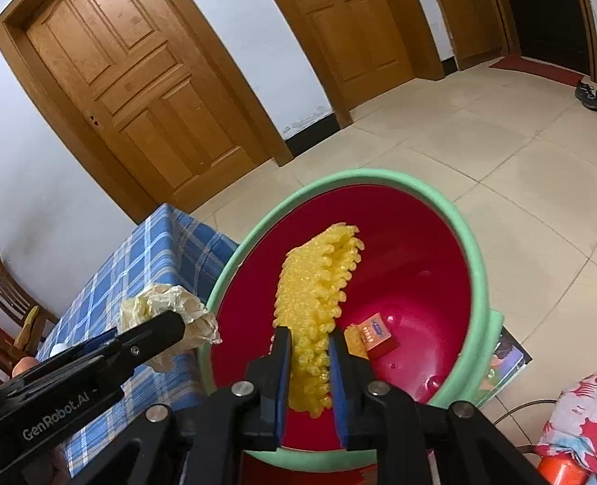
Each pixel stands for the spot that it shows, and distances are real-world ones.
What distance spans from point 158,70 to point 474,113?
1773 mm

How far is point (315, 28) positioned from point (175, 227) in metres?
1.70

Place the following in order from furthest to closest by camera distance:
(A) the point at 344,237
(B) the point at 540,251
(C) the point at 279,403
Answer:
1. (B) the point at 540,251
2. (A) the point at 344,237
3. (C) the point at 279,403

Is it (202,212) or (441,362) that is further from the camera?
(202,212)

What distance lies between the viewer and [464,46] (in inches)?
60.55

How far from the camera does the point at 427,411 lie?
0.06 meters

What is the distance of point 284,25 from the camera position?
47.15 inches

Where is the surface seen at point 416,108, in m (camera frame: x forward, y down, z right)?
(1.467, -0.824, 0.703)

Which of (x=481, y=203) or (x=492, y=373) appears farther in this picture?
(x=481, y=203)

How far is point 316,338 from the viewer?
10.6 centimetres

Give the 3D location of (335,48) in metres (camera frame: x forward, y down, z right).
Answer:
(1.535, -1.286, 0.234)

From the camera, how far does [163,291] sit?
161mm

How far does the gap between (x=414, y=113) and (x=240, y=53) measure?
1.02 m

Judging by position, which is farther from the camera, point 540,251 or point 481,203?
point 481,203

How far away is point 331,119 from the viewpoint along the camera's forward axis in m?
1.59

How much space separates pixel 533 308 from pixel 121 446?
813mm

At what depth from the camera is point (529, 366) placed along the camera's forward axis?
0.44m

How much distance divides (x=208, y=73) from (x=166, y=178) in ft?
2.33

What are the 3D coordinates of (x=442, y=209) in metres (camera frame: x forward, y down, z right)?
(0.182, -0.025, 0.102)

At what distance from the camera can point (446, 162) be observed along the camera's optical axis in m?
1.05

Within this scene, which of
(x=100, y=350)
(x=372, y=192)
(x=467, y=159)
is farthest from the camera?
(x=467, y=159)

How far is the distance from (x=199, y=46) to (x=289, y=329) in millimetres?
1757

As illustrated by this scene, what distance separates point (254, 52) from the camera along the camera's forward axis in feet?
4.06
